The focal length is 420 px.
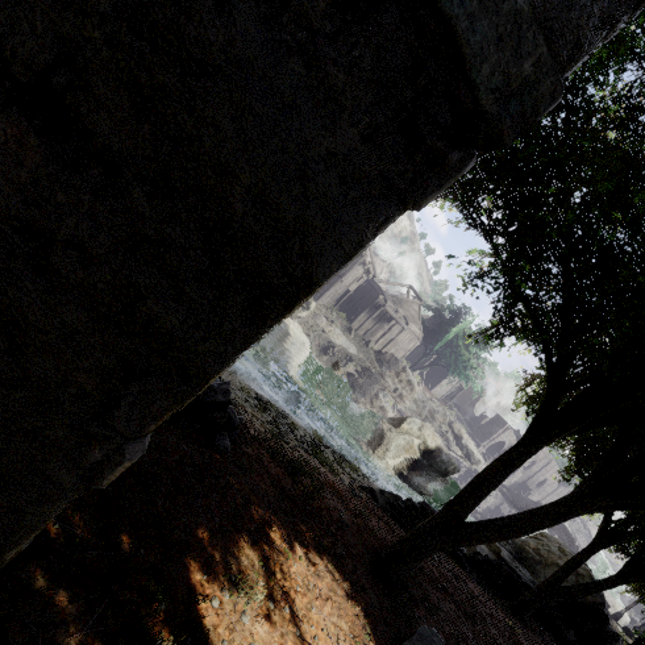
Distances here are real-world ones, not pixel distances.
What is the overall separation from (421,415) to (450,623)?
41616 millimetres

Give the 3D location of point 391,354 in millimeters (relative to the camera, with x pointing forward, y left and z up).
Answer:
(48564, -8060, -3963)

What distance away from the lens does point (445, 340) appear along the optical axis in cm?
5658

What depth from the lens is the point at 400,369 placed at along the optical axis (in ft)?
154

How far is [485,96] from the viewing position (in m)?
1.77

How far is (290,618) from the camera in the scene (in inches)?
169

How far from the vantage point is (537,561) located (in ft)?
67.7

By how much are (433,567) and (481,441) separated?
204ft

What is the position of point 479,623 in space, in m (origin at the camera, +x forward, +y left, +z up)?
(8.85, -3.54, -6.79)

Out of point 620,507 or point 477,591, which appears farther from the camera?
point 477,591

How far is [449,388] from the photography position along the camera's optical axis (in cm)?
6688

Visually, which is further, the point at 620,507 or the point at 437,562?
the point at 437,562

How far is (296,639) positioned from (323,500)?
3.22 meters

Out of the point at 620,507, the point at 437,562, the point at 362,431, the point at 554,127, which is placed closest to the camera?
the point at 554,127

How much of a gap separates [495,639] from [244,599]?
26.2 feet

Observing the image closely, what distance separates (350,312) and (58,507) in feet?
164

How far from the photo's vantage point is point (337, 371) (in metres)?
27.8

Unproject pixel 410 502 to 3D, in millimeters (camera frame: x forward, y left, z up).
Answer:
(11463, -2478, -5120)

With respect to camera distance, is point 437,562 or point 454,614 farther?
point 437,562

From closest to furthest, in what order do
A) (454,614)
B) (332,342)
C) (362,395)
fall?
(454,614) < (362,395) < (332,342)

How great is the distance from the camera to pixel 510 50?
1.73 meters

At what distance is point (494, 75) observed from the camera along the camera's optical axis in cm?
175

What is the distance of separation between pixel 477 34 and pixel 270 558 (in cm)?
511
